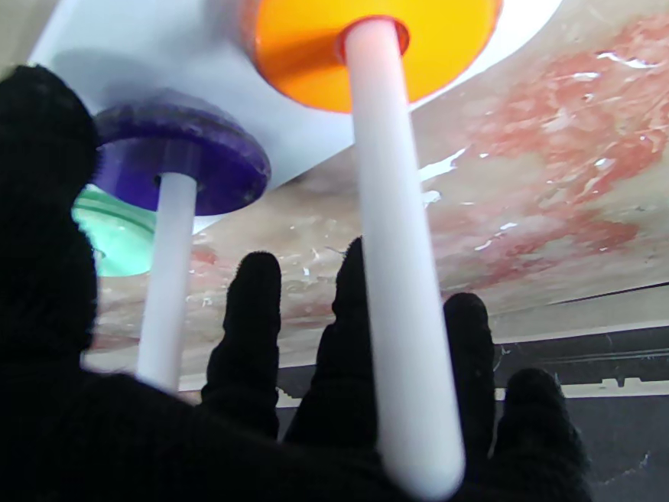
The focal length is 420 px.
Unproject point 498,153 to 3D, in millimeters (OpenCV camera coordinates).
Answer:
(68, -41, 179)

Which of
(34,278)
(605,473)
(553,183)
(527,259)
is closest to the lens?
(34,278)

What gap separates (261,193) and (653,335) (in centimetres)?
45.2

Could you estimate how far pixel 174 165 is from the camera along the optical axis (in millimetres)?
118

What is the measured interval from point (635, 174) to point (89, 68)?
23.6cm

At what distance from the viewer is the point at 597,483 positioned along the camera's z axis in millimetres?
388

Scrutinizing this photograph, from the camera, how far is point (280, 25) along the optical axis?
77mm

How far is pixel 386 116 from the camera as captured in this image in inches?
2.79

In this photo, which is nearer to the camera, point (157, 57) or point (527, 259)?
point (157, 57)

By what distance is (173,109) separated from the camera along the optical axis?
11.2cm

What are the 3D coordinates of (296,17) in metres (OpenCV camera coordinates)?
(-0.007, -0.043, 0.076)

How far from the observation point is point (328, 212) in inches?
8.58

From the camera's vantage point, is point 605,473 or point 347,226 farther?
point 605,473

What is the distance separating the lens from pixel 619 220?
26.3 cm

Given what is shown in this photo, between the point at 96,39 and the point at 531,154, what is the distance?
16.6cm

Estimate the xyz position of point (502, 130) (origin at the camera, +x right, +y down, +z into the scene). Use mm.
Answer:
(64, -46, 164)

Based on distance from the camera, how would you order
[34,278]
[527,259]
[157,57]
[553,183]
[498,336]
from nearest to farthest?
[34,278]
[157,57]
[553,183]
[527,259]
[498,336]

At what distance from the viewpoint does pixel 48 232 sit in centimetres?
6.1

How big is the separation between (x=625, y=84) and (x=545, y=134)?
30 mm

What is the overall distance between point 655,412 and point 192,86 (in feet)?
1.536

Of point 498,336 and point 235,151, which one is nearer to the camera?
point 235,151

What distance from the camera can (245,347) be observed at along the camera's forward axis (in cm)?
13.6

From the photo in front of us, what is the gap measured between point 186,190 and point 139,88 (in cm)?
3.1
